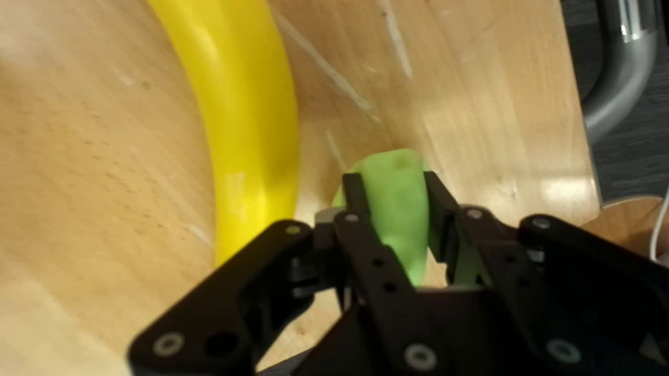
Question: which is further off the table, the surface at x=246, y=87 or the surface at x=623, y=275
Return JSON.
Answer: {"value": "surface at x=623, y=275"}

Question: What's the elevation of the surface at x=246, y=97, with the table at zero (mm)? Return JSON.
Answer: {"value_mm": 38}

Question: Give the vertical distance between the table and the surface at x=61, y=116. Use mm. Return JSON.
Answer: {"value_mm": 0}

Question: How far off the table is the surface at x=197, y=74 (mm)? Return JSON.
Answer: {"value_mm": 32}

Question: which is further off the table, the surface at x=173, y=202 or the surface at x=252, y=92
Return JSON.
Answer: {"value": "surface at x=252, y=92"}

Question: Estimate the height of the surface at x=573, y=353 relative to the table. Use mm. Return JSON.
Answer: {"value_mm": 129}

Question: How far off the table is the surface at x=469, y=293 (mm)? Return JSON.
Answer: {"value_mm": 104}

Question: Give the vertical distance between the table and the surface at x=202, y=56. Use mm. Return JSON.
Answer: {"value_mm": 35}

